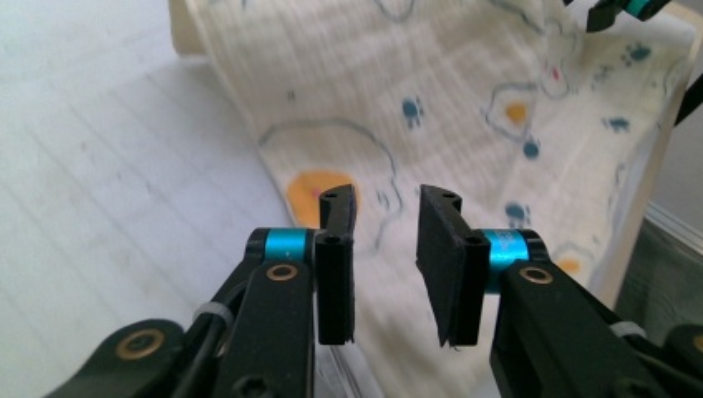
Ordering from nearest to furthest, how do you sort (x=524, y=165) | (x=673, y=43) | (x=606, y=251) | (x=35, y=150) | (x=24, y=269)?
(x=24, y=269), (x=35, y=150), (x=606, y=251), (x=524, y=165), (x=673, y=43)

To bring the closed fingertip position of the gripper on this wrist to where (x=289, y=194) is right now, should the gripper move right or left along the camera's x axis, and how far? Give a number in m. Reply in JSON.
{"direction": "left", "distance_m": 0.038}

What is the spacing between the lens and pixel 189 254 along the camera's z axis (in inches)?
5.62

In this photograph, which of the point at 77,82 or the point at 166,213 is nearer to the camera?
the point at 166,213

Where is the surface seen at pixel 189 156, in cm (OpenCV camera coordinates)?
(-7.6, -2.0, 16.9)

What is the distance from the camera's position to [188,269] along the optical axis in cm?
13.9

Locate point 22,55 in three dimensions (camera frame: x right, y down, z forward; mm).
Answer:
(-172, -75, 186)

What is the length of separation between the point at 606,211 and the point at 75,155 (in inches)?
10.42

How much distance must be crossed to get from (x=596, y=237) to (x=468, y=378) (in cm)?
10.5

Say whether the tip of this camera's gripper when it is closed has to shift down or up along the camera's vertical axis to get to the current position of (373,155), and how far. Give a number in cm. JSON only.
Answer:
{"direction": "up", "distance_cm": 2.9}

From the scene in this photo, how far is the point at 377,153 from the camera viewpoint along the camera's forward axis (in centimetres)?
17.5

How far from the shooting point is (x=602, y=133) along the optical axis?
23.0 centimetres

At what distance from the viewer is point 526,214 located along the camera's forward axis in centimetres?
18.2

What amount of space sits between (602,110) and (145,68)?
289 millimetres

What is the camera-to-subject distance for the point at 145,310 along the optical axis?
0.422 ft

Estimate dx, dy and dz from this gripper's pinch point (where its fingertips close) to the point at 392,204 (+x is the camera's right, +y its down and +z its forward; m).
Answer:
(0.009, -0.005, 0.056)

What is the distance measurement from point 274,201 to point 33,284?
9.1 cm

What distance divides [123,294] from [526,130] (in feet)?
0.722

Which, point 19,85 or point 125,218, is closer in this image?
point 125,218

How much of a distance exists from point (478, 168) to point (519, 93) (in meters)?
0.071

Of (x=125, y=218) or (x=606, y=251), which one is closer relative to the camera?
(x=125, y=218)

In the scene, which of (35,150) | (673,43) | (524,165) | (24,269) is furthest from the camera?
(673,43)

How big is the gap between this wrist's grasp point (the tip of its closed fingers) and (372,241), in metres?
0.047

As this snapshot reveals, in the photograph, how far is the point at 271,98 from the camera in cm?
17.9

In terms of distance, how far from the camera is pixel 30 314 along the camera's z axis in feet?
0.401

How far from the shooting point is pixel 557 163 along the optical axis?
207mm

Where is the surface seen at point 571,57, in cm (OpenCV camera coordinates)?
(16.6, -10.7, 27.1)
